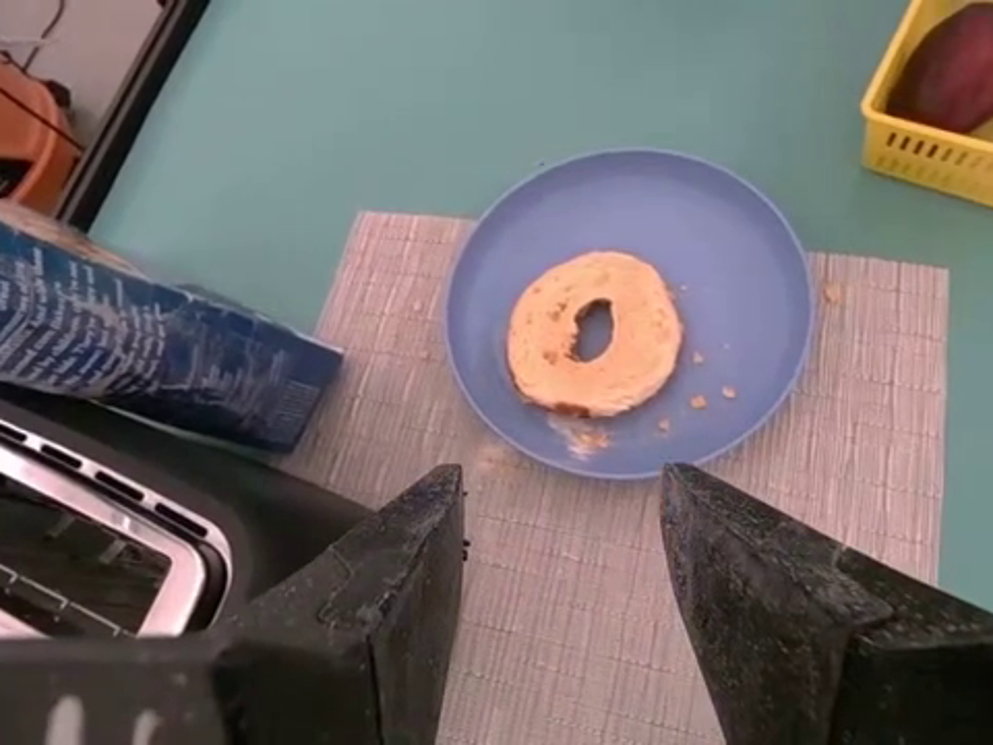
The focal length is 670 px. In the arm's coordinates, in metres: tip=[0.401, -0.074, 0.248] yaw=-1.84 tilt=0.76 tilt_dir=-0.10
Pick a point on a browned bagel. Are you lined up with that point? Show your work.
Browned bagel: pixel (600, 385)
Spot straight below the gripper: (617, 609)
Offset right in the picture ≈ -0.001 m
Offset up in the picture ≈ 0.109 m
Picture right, in the arm's axes = (cos(yaw), sin(yaw)) = (cos(-1.84), sin(-1.84)) = (-0.266, -0.964)
Picture up, in the arm's axes = (-sin(yaw), cos(yaw)) = (0.964, -0.266)
Move = offset right × picture right + offset up × picture up = -0.001 × (-0.266, -0.964) + 0.109 × (0.964, -0.266) = (0.105, -0.028) m
New position = tip + move = (0.401, -0.074) + (0.105, -0.028) = (0.506, -0.102) m
Distance to move = √(0.105² + (-0.028)²) = 0.109 m
Lined up (within 0.02 m)? 0.109 ≥ 0.02, so no
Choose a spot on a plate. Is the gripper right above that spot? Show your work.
Plate: pixel (656, 205)
Spot straight below the gripper: (617, 609)
Offset right in the picture ≈ 0.037 m
Offset up in the picture ≈ 0.223 m
Picture right, in the arm's axes = (cos(yaw), sin(yaw)) = (cos(-1.84), sin(-1.84)) = (-0.266, -0.964)
Picture up, in the arm's axes = (-sin(yaw), cos(yaw)) = (0.964, -0.266)
Move = offset right × picture right + offset up × picture up = 0.037 × (-0.266, -0.964) + 0.223 × (0.964, -0.266) = (0.205, -0.095) m
New position = tip + move = (0.401, -0.074) + (0.205, -0.095) = (0.606, -0.169) m
Distance to move = √(0.205² + (-0.095)²) = 0.226 m
Lined up (within 0.02 m)? 0.226 ≥ 0.02, so no
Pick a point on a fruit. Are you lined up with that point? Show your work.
Fruit: pixel (969, 71)
Spot straight below the gripper: (617, 609)
Offset right in the picture ≈ 0.198 m
Offset up in the picture ≈ 0.255 m
Picture right, in the arm's axes = (cos(yaw), sin(yaw)) = (cos(-1.84), sin(-1.84)) = (-0.266, -0.964)
Picture up, in the arm's axes = (-sin(yaw), cos(yaw)) = (0.964, -0.266)
Move = offset right × picture right + offset up × picture up = 0.198 × (-0.266, -0.964) + 0.255 × (0.964, -0.266) = (0.193, -0.259) m
New position = tip + move = (0.401, -0.074) + (0.193, -0.259) = (0.594, -0.333) m
Distance to move = √(0.193² + (-0.259)²) = 0.323 m
Lined up (within 0.02 m)? 0.323 ≥ 0.02, so no
